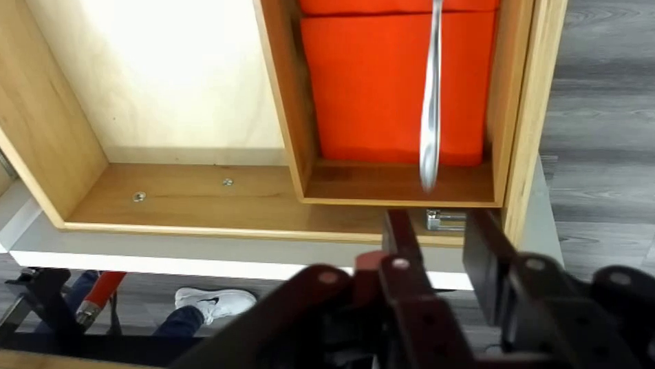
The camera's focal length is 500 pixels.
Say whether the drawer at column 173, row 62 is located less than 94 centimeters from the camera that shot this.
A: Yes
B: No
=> A
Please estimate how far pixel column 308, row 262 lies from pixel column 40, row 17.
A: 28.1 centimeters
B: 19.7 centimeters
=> A
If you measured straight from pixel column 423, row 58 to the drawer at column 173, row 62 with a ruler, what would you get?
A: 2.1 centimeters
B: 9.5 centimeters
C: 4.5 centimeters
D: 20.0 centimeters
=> D
